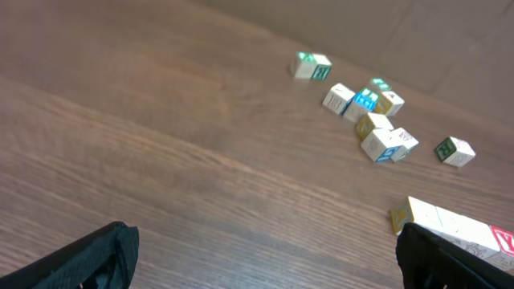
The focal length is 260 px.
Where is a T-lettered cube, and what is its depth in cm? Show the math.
Pixel: (454, 151)
Edges: (441, 161), (467, 143)
Apparent size = √((467 − 441)² + (161 − 143)²) = 32 px
Actual size ≈ 4.3 cm
Depth = focal length × actual size ÷ apparent size = 260 × 4.3 ÷ 32 = 34.9 cm
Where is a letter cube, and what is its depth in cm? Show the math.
Pixel: (311, 67)
Edges: (292, 64), (331, 68)
Apparent size = √((331 − 292)² + (68 − 64)²) = 39 px
Actual size ≈ 6.6 cm
Depth = focal length × actual size ÷ apparent size = 260 × 6.6 ÷ 39 = 44.0 cm
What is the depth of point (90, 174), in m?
0.21
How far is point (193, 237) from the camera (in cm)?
19.8
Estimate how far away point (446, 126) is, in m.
0.46
